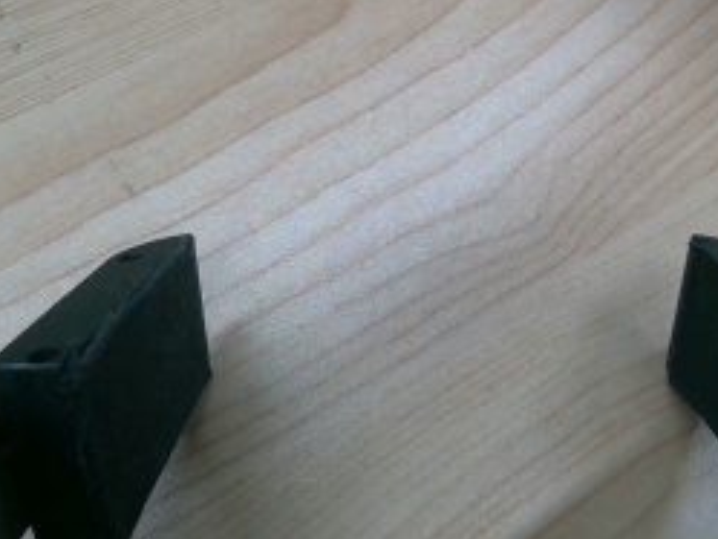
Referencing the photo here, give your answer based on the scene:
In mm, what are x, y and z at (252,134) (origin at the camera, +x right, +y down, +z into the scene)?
(-20, -26, 124)

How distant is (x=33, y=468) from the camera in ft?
0.205

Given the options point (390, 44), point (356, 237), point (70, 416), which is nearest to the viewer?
point (70, 416)

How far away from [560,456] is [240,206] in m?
0.070

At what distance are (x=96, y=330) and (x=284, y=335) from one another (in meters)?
0.042

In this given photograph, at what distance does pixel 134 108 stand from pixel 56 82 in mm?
18

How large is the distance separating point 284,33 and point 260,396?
0.079m

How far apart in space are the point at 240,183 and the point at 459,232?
0.137ft

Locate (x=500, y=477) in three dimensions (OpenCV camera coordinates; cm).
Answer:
(2.2, 3.2, 9.3)

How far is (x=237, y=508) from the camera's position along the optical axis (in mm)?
93

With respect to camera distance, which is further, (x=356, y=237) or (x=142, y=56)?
(x=142, y=56)

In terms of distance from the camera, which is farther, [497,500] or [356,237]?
[356,237]

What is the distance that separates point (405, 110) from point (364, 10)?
29 mm

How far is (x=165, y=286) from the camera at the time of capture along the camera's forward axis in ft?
0.258

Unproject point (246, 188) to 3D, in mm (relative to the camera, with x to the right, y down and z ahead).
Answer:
(-21, -15, 118)

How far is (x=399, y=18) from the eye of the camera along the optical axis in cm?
13.7

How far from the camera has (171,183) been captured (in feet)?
0.392

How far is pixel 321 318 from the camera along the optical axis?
10.6 cm

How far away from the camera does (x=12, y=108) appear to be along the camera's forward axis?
129mm

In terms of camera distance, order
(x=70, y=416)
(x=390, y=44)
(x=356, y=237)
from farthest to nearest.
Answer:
(x=390, y=44), (x=356, y=237), (x=70, y=416)

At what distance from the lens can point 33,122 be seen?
12.7 cm

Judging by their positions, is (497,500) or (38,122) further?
(38,122)

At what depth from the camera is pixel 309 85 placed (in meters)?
0.129
